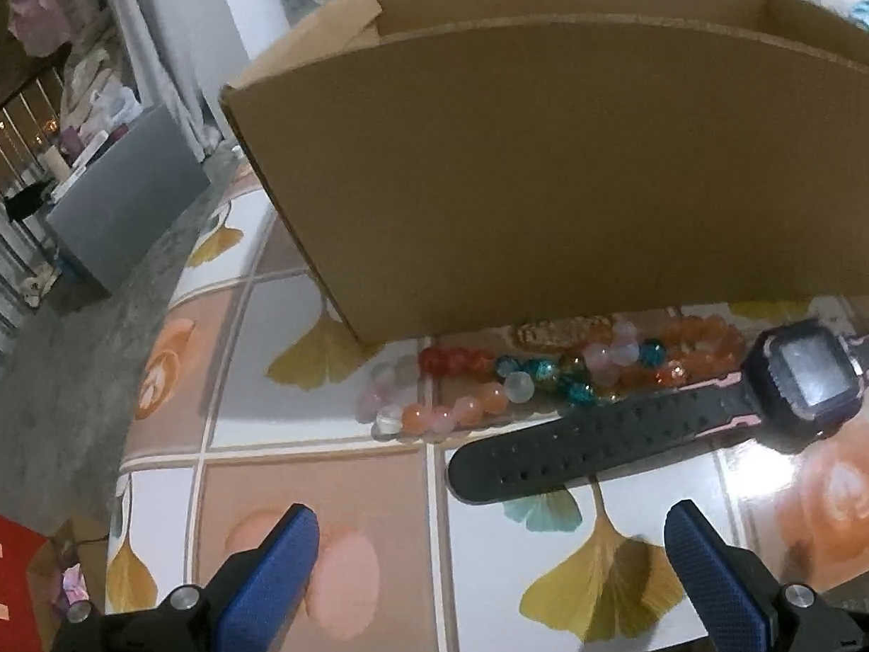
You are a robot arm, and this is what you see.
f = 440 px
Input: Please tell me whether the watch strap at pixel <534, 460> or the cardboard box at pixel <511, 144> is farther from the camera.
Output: the watch strap
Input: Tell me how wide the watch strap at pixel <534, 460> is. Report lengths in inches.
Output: 0.8 in
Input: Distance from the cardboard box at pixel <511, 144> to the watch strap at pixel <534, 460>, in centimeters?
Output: 9.3 cm
